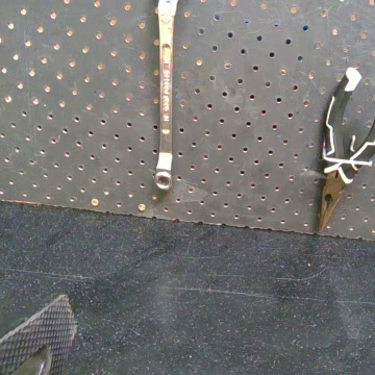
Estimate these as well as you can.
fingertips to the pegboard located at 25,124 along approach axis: 24.7cm
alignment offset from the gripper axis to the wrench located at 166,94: 7.2cm left and 1.3cm up
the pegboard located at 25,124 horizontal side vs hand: Left
